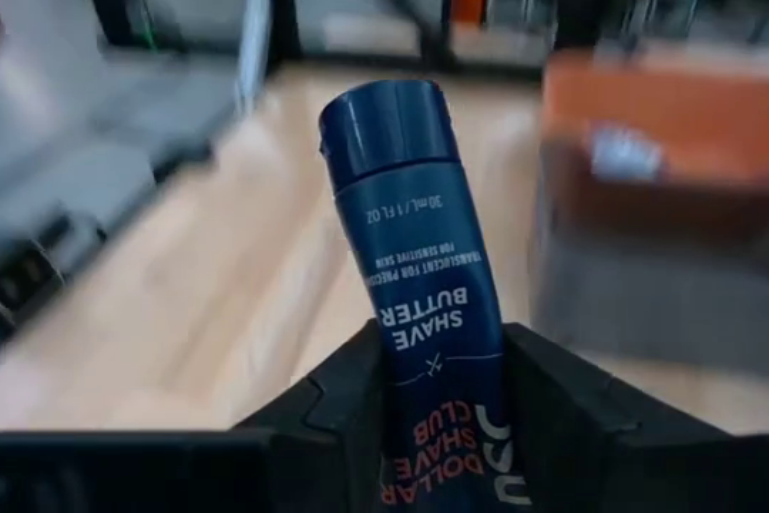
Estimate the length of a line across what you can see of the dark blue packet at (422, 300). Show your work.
Physical size ≈ 2.6 cm
Edge pixels: (373, 309), (496, 289)
Size in the image = √((496 - 373)² + (309 - 289)²) = 125 px
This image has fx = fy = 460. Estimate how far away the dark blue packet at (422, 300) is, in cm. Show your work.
Distance = focal length · physical size / size in the image = 460 · 2.6 / 125 = 9.6 cm
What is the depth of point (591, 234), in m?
0.361
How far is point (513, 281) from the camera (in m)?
0.327
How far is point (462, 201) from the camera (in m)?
0.094
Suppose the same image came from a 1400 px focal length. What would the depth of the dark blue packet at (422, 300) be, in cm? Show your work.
Distance = focal length · physical size / size in the image = 1400 · 2.6 / 125 = 29.1 cm
